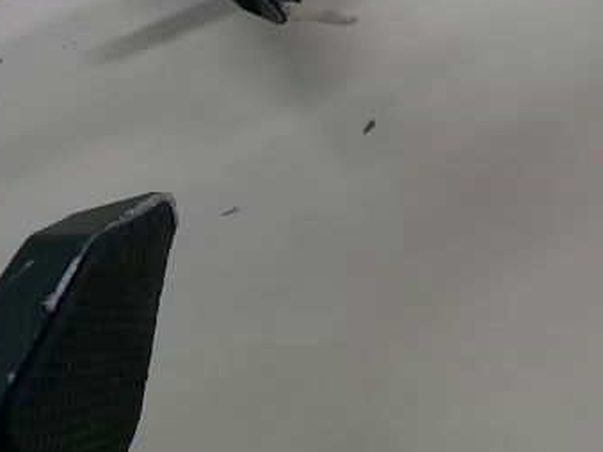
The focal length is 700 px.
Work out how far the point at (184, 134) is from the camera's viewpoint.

Approx. 26.9 centimetres

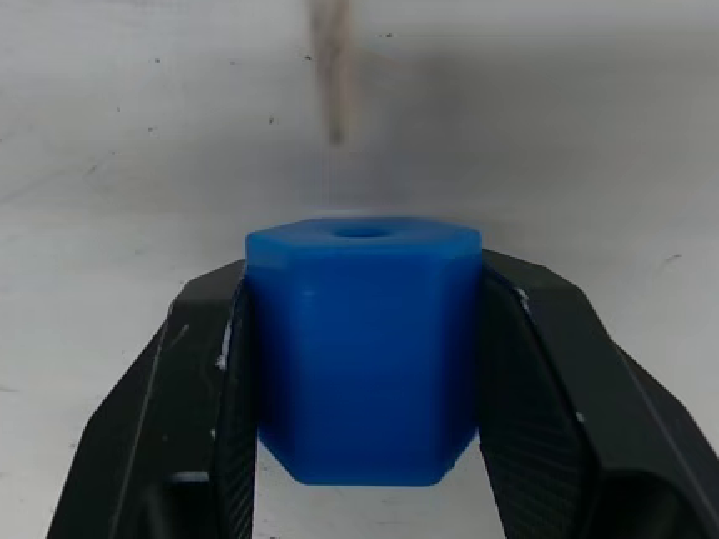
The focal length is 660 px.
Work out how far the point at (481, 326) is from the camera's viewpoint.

Approx. 8.6 centimetres

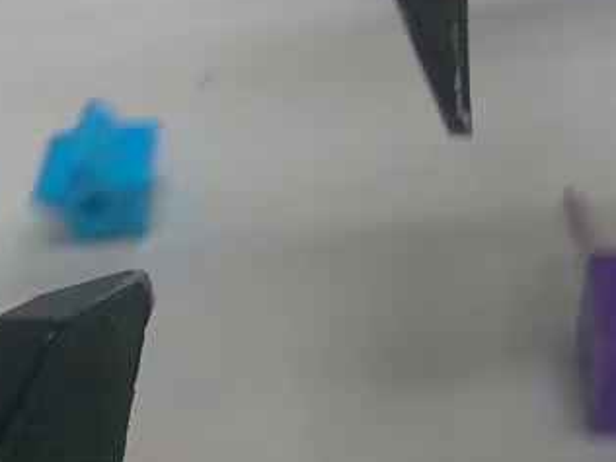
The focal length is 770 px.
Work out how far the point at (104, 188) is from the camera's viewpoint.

Approx. 21.4 centimetres

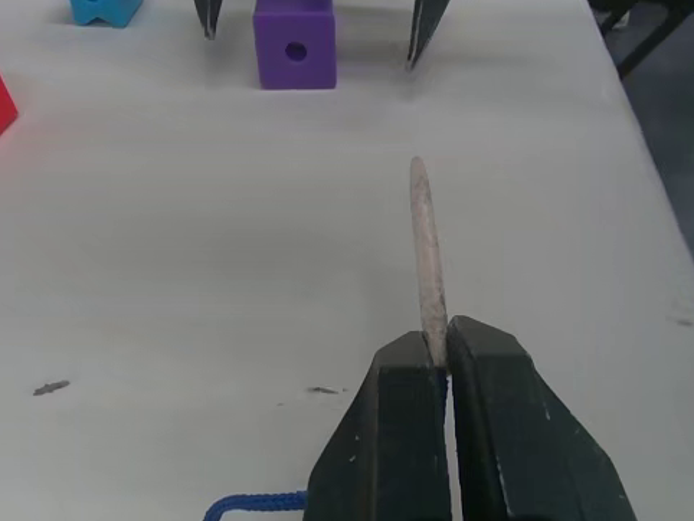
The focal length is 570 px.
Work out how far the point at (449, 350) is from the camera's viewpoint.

Approx. 8.9 centimetres

